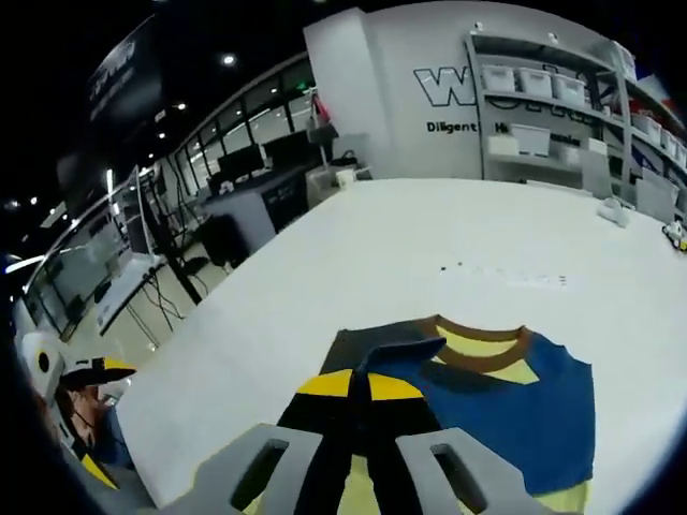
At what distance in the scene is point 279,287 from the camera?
16.76 inches

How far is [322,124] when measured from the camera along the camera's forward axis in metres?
2.062

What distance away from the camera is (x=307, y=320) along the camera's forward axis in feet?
1.105

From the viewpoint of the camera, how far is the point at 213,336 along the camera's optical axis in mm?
341

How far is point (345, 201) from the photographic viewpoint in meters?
0.780

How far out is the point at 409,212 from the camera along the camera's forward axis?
58.7cm

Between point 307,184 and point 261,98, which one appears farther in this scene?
point 261,98

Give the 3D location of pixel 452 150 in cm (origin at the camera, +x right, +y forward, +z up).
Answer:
(101.5, 201.0, 124.5)

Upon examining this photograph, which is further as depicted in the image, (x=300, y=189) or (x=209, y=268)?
(x=209, y=268)

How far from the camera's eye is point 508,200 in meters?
0.557

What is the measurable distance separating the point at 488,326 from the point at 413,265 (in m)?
0.177

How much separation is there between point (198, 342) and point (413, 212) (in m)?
0.586

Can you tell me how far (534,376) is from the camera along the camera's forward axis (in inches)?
6.81

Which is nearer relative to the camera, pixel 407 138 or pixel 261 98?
pixel 407 138

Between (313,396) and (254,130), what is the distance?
4.479 m

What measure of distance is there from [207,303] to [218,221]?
212.6cm

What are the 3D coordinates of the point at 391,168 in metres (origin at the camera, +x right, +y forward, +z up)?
(0.369, 2.204, 1.047)
